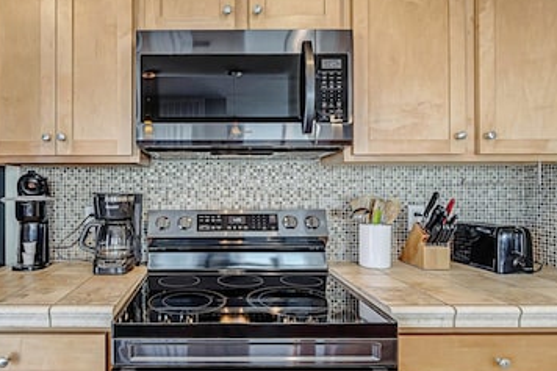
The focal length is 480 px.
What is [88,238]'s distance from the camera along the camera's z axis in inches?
81.1

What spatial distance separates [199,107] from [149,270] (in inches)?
28.7

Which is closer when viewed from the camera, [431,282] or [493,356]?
[493,356]

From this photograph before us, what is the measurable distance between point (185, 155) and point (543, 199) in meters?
1.55

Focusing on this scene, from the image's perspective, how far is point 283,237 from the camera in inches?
81.3

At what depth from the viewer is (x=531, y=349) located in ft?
4.60

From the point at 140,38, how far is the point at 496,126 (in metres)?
1.34

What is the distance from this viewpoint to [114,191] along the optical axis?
6.81 ft

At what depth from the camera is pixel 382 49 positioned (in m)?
1.81

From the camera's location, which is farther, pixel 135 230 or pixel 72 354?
pixel 135 230

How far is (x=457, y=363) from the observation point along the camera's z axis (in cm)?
138

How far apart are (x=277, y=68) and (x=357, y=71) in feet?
0.99

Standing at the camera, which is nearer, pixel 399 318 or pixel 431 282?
pixel 399 318

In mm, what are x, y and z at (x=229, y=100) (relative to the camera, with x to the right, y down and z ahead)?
(-184, -305, 1736)

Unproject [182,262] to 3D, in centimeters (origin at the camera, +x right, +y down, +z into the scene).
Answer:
(-41, 33, 200)

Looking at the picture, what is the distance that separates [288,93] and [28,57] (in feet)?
3.17

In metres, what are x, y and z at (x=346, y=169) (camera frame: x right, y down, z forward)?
(0.30, -0.07, 2.17)

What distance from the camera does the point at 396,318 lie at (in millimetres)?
1375

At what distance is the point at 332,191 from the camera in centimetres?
216

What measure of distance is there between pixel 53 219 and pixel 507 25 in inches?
78.1

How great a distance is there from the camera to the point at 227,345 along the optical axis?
132cm

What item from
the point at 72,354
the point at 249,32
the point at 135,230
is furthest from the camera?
the point at 135,230

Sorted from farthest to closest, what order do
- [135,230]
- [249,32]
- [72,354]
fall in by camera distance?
[135,230] > [249,32] > [72,354]
